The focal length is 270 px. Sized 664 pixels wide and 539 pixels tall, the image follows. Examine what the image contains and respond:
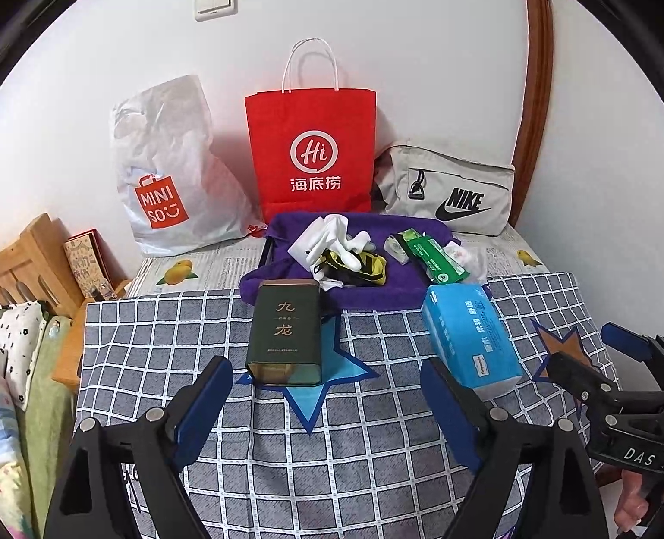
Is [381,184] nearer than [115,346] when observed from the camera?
No

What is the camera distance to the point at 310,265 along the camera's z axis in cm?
38.7

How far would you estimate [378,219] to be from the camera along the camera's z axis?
0.51m

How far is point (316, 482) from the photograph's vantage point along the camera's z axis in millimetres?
204

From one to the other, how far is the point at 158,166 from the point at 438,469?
0.56 meters

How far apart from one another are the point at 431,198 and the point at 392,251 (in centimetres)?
15.4

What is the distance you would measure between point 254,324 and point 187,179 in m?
0.26

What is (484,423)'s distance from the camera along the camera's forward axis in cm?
6.1

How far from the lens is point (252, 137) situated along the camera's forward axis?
0.42m

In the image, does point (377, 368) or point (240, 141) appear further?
point (240, 141)

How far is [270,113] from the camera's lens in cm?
39.3

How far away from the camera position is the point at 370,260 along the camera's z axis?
414 mm

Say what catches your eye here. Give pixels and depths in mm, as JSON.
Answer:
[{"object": "checked cloth", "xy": [353, 454], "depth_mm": 227}, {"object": "purple towel", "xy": [366, 297], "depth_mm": 361}, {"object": "red paper bag", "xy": [314, 152], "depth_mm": 449}, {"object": "white Miniso bag", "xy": [167, 178], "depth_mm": 345}, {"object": "white gloves", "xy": [331, 241], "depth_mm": 362}, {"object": "dark green tin", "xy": [286, 336], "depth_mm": 273}]

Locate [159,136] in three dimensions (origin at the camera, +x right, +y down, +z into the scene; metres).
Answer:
(-0.259, -0.210, 0.304)

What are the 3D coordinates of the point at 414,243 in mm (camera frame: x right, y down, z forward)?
(147, -48, 458)

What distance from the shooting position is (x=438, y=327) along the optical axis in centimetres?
31.4

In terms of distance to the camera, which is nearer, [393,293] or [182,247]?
[393,293]

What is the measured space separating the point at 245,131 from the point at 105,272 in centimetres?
60.4
